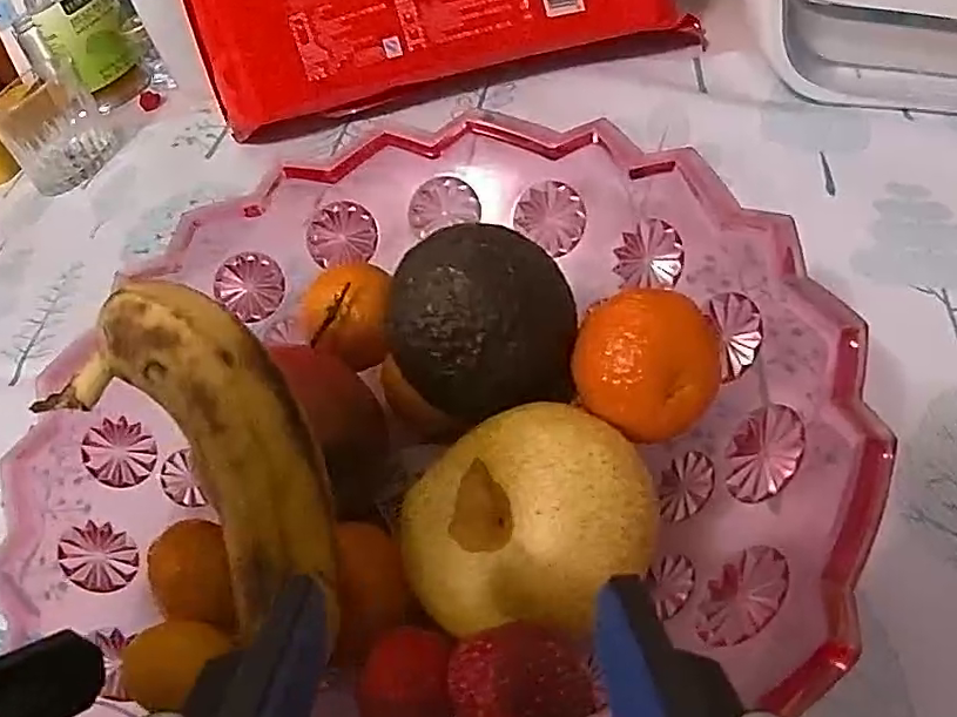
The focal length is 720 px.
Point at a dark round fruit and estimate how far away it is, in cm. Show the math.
Location: (479, 320)
Endpoints: (389, 343), (573, 297)
Apparent size = sqrt((573 - 389)^2 + (343 - 297)^2) = 190 px
Physical size ≈ 5.5 cm
Distance = focal length * physical size / apparent size = 720 * 5.5 / 190 = 20.8 cm
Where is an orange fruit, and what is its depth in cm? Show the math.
Location: (648, 357)
Endpoints: (645, 290), (645, 441)
Apparent size = 441 - 290 = 151 px
Physical size ≈ 4.3 cm
Distance = focal length * physical size / apparent size = 720 * 4.3 / 151 = 20.5 cm
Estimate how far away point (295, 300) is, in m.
0.286
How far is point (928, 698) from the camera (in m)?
0.174
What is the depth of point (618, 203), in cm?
24.7
